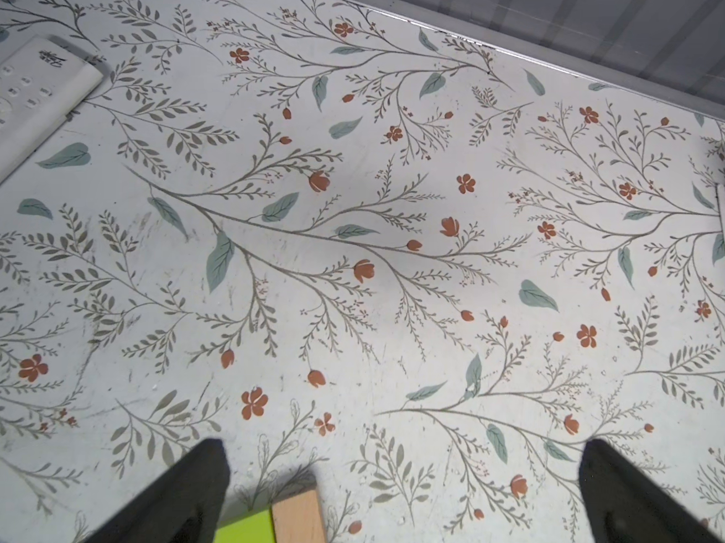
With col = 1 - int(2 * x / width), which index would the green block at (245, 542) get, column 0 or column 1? column 1
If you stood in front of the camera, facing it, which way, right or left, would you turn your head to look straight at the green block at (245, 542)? right
